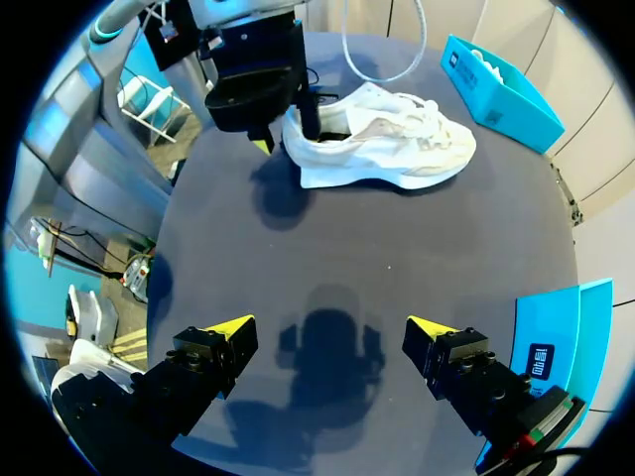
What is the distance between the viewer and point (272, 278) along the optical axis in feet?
0.882

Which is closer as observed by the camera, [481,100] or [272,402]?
[272,402]

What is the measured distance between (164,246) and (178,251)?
42 mm

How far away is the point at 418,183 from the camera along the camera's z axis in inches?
10.86

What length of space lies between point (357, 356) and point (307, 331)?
0.073 m

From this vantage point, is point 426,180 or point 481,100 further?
point 481,100

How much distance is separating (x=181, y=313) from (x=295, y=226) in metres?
0.232

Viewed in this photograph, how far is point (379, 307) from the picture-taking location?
0.255 m

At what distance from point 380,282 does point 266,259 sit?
0.512 ft

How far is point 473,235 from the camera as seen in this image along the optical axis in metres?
0.279

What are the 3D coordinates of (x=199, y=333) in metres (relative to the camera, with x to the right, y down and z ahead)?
(-0.059, 0.040, 0.073)

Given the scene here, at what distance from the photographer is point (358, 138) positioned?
22.2 centimetres

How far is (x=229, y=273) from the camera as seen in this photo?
0.271 m

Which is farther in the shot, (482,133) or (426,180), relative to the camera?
(482,133)

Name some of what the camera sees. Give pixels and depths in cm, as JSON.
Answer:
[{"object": "dark bench", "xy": [397, 249], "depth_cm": 27.6}]

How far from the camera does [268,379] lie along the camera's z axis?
0.230 m

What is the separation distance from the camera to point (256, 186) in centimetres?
30.9

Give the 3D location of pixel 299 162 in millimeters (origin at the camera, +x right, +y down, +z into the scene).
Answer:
(-43, -109, 261)
